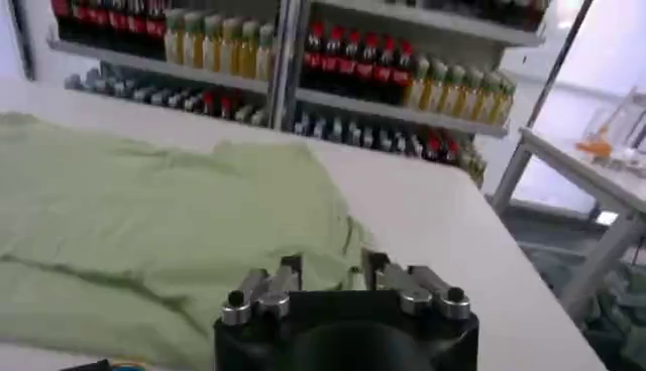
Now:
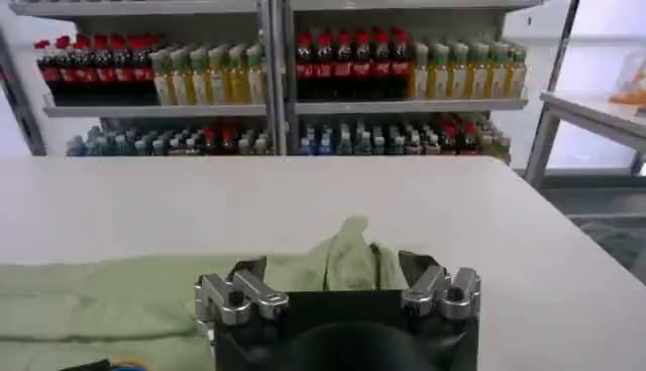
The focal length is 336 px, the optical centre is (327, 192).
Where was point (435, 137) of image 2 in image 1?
[420, 148]
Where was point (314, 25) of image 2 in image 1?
[328, 19]
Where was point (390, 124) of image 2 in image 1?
[380, 127]
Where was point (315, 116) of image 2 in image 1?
[312, 105]
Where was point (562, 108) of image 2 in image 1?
[536, 144]
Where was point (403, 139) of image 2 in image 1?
[390, 143]
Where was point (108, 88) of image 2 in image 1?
[117, 34]
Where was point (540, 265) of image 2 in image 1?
[474, 256]
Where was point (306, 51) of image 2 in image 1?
[316, 42]
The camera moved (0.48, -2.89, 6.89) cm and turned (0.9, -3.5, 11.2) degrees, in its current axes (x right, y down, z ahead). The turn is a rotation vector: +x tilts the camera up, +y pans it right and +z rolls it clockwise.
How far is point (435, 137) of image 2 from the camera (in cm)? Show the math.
In image 1: (420, 148)
Lens distortion: small
Corrected for the turn = (420, 148) rotated by (-0.9, 3.5, -11.2) degrees = (432, 133)
Shift in y = 133 - 137 = -4 px, too small to triangulate
Estimated depth ≈ 133.0 cm
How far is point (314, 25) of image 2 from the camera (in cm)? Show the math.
In image 1: (328, 19)
Lens distortion: small
Corrected for the turn = (328, 19) rotated by (-0.9, 3.5, -11.2) degrees = (315, 27)
Shift in y = 27 - 25 = 2 px, too small to triangulate
Estimated depth ≈ 140.3 cm
